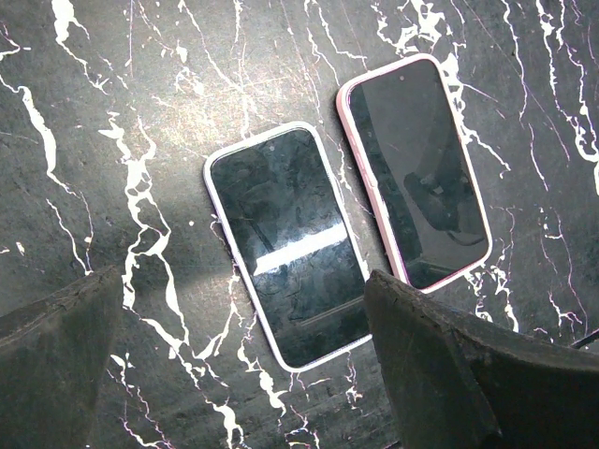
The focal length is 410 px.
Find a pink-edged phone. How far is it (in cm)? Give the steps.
Location: (392, 102)
Opposite edges: (381, 67), (452, 279)
Apparent size = √((452 − 381)² + (279 − 67)²) = 224 px
True size ≈ 15.2 cm
Depth = focal length × true size / apparent size = 410 × 15.2 / 224 = 27.8 cm
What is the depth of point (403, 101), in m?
0.26
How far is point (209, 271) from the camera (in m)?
0.26
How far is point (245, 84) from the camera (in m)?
0.25
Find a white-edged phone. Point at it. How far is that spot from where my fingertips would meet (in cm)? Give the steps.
Where the fingertips would meet: at (242, 276), depth ≈ 14.9 cm
White-edged phone: at (269, 177), depth ≈ 24.8 cm
Forward = object depth − fingertip depth = 24.8 − 14.9 = 9.9 cm
Right of the fingertips ≈ 1.5 cm
Down from the fingertips ≈ -4.9 cm
Distance = √(forward² + right² + down²) = √(9.9² + 1.5² + (-4.9)²) = 11.1 cm
